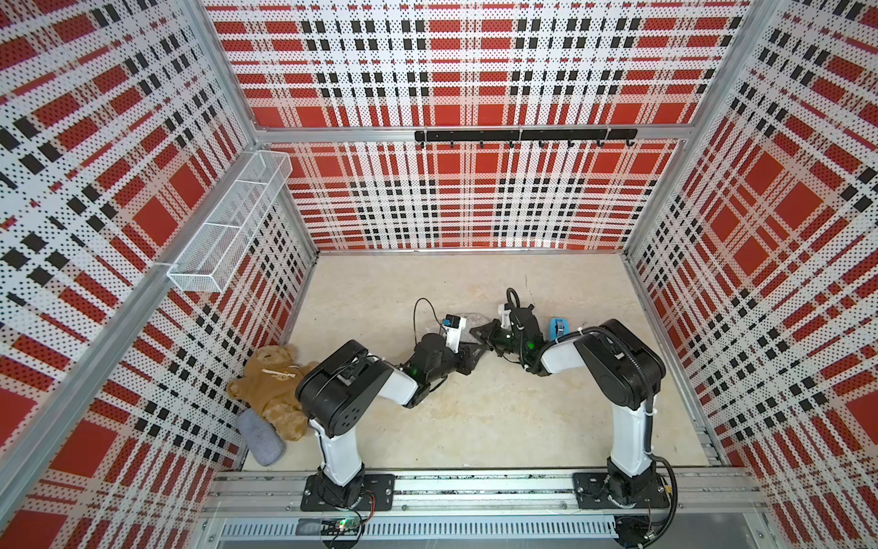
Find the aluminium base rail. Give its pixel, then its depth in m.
(266, 508), 0.737 m
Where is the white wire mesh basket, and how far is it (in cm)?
(208, 263), 69.4 cm
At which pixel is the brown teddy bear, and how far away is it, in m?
(269, 366), 0.851 m
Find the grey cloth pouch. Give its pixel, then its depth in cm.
(263, 439), 80.3 cm
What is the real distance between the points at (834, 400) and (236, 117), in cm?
142.0
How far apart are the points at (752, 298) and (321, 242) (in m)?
1.29
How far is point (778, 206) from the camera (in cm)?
70.3
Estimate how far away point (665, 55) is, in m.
0.79
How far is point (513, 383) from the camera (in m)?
0.92
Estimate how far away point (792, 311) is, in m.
0.67
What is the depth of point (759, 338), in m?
0.75
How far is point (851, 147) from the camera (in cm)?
57.0
